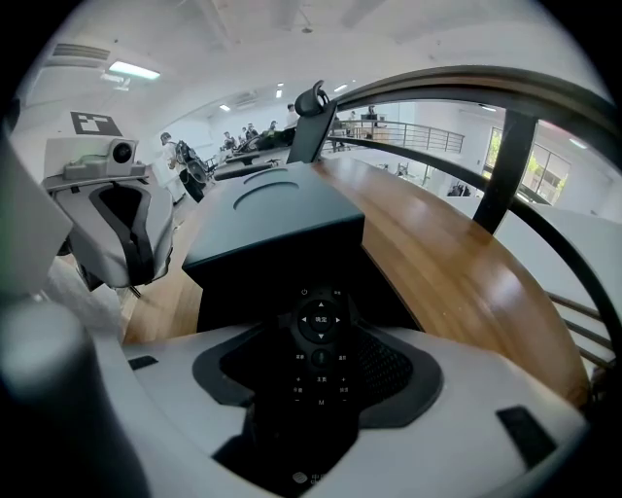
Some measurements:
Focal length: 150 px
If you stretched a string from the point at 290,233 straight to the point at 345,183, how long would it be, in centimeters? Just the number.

29.2

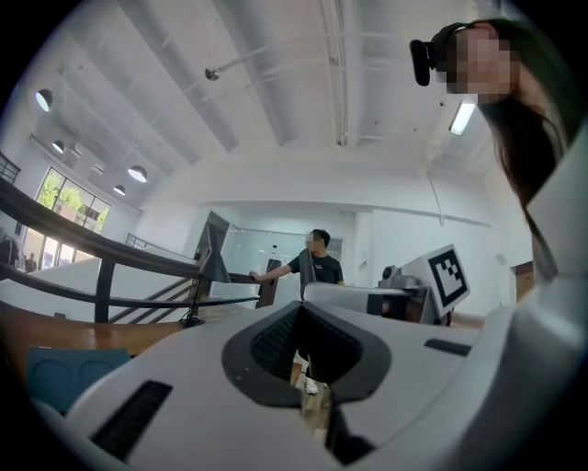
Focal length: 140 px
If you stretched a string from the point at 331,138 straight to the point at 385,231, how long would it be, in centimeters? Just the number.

206.9

